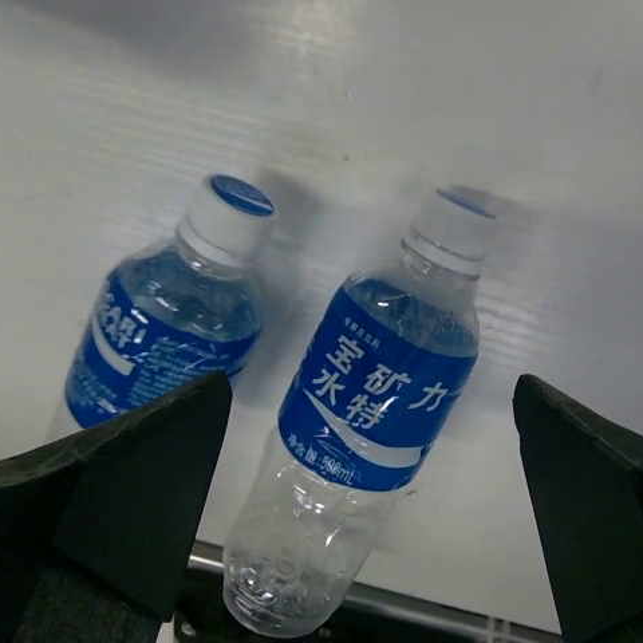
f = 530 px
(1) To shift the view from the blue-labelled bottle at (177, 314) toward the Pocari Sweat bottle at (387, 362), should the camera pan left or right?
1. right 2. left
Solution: 1.
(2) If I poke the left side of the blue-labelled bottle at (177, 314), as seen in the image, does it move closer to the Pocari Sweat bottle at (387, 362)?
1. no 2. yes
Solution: 2.
